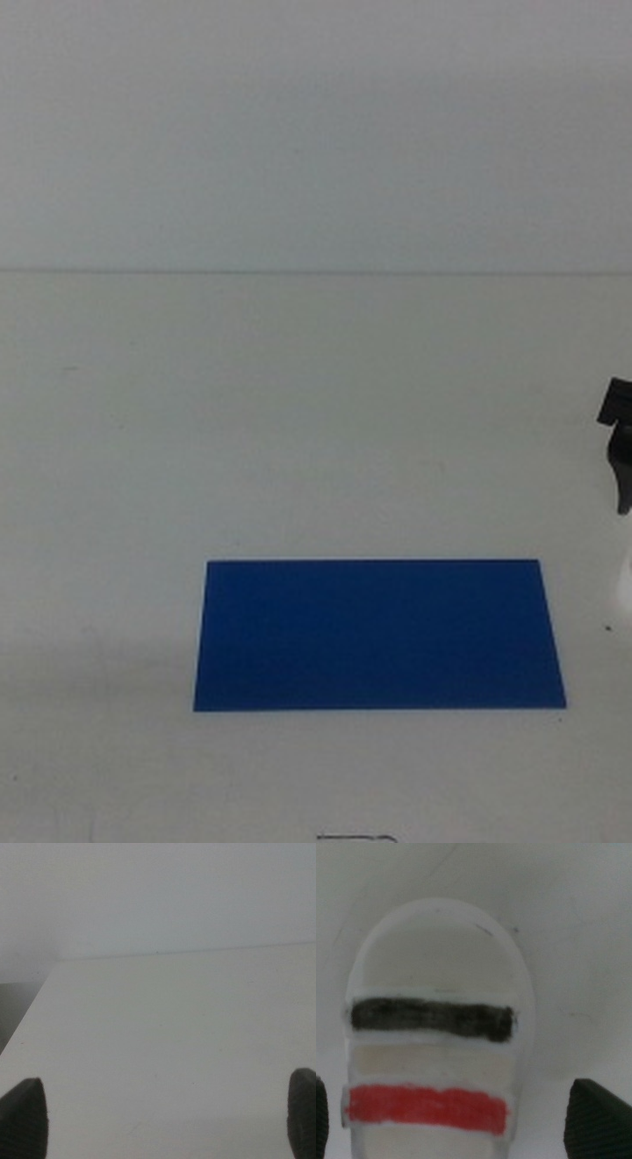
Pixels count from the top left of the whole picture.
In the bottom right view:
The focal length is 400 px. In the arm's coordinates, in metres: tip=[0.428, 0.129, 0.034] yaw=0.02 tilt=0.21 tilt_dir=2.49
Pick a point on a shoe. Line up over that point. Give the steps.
Shoe: pixel (429, 1049)
Going straight down, the gripper lands at: (447, 1106)
Offset right in the image ≈ -0.004 m
Offset up in the image ≈ 0.022 m
Image right, in the arm's axes = (cos(yaw), sin(yaw)) = (cos(0.02), sin(0.02)) = (1.000, 0.020)
Image up, in the arm's axes = (-sin(yaw), cos(yaw)) = (-0.020, 1.000)
Move = offset right × image right + offset up × image up = -0.004 × (1.000, 0.020) + 0.022 × (-0.020, 1.000) = (-0.004, 0.022) m
Target = tip + move = (0.428, 0.129) + (-0.004, 0.022) = (0.424, 0.151) m
Distance to move = √((-0.004)² + 0.022²) = 0.022 m
Lined up already (within 0.02 m)? 0.022 ≥ 0.02, so no
